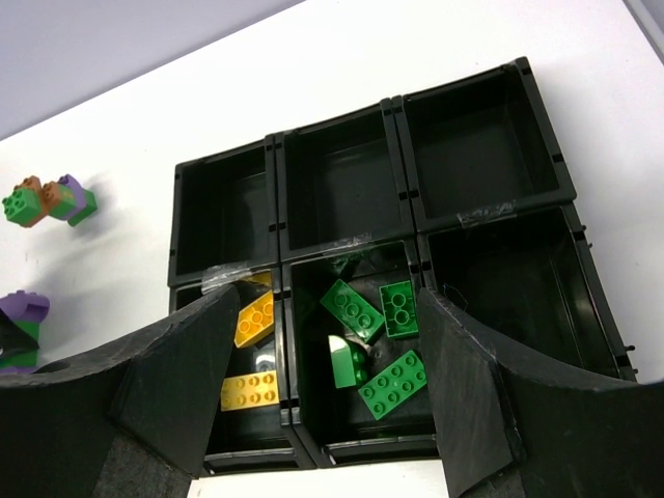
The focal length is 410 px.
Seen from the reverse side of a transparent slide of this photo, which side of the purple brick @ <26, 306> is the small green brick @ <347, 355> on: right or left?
left
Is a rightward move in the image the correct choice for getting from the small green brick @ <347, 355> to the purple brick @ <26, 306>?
no
